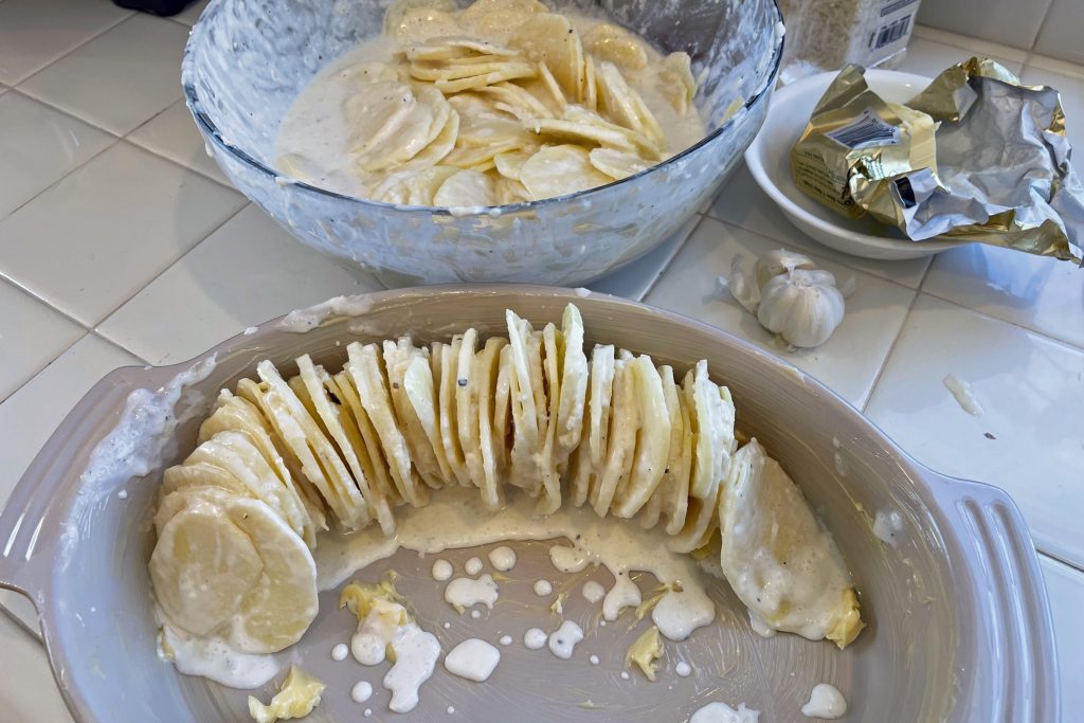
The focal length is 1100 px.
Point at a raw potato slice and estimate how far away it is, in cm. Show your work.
Position in the image: (783, 554)
Edges: (734, 456), (841, 647)
Size in pixels = sqrt((841 - 734)**2 + (647 - 456)**2) = 219 px
True size ~ 9.3 cm
Depth = focal length * true size / size in pixels = 1100 * 9.3 / 219 = 46.7 cm
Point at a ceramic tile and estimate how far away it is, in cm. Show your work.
Position in the image: (228, 289)
Edges: (102, 332), (366, 274)
Size in pixels = sqrt((366 - 102)**2 + (332 - 274)**2) = 270 px
True size ~ 14.3 cm
Depth = focal length * true size / size in pixels = 1100 * 14.3 / 270 = 58.3 cm
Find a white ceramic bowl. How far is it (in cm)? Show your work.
Position in the image: (806, 208)
Edges: (786, 86), (882, 259)
Size in pixels = sqrt((882 - 786)**2 + (259 - 86)**2) = 198 px
True size ~ 10.5 cm
Depth = focal length * true size / size in pixels = 1100 * 10.5 / 198 = 58.3 cm
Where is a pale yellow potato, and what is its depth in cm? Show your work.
Position in the image: (560, 173)
Edges: (520, 174), (608, 176)
Size in pixels = sqrt((608 - 520)**2 + (176 - 174)**2) = 88 px
True size ~ 4.2 cm
Depth = focal length * true size / size in pixels = 1100 * 4.2 / 88 = 52.5 cm
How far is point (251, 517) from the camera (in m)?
0.445
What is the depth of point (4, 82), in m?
0.711
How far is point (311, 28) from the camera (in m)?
0.615
